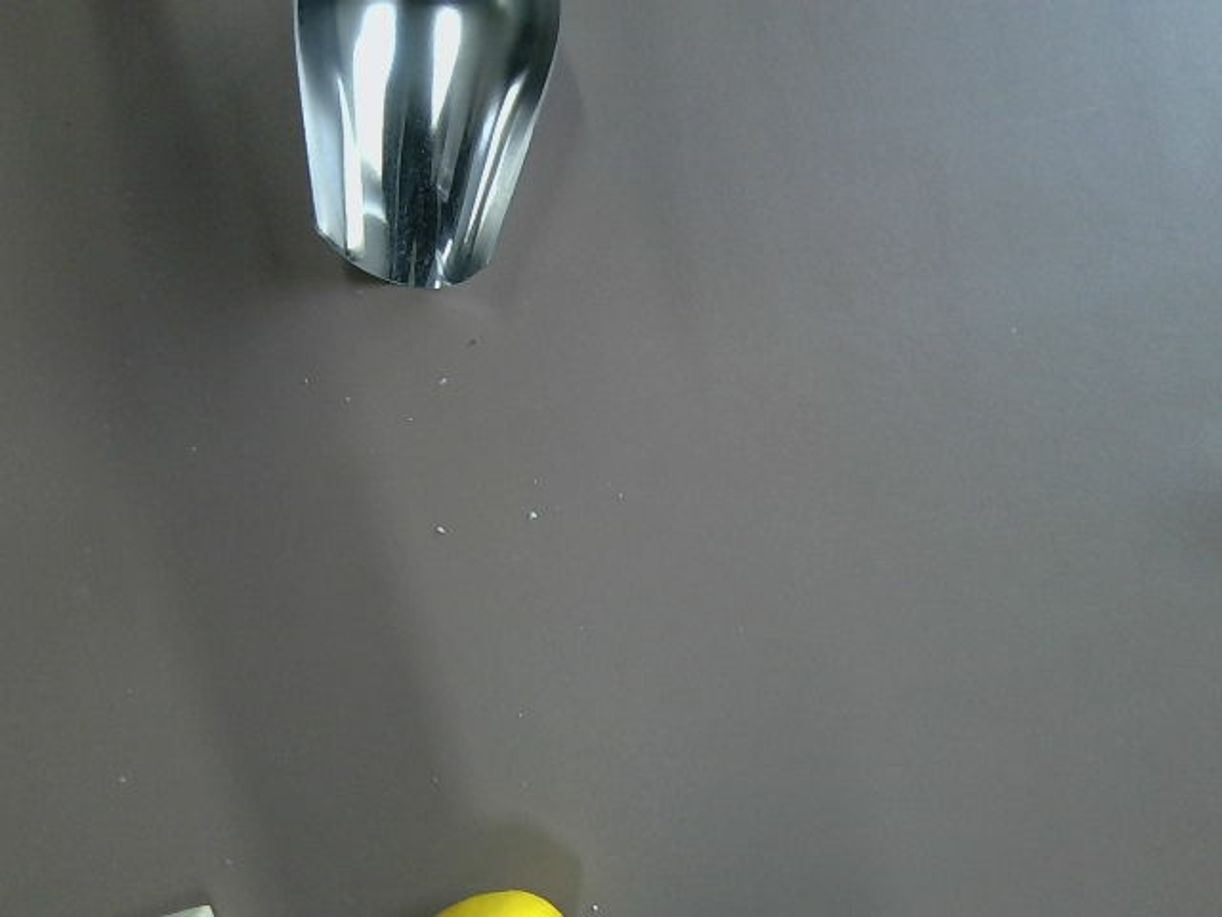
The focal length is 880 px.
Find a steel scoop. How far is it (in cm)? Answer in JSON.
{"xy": [422, 90], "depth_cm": 33.4}
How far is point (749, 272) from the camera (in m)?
0.371
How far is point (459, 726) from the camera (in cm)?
38.0
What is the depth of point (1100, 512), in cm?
38.8
